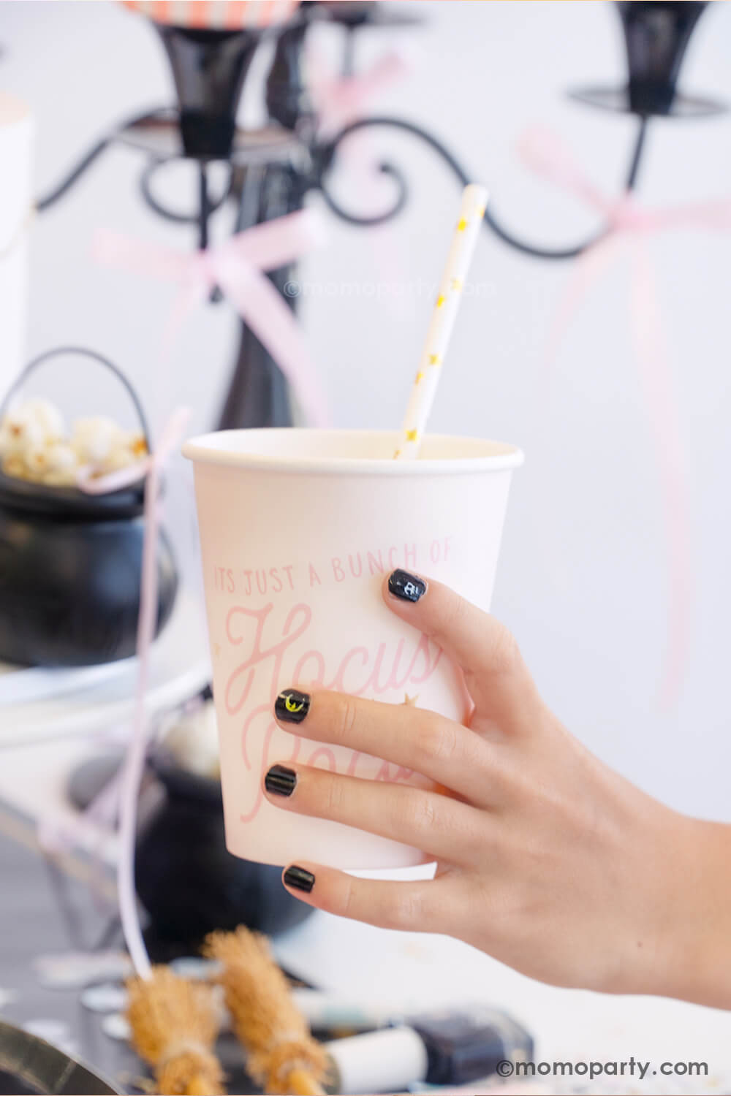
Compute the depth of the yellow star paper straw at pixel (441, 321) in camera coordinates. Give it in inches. Roughly 14.7 in from the viewpoint.
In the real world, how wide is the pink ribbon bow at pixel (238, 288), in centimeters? Just about 10.8 cm.
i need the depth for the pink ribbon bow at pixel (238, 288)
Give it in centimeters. Looks like 57.0 cm.
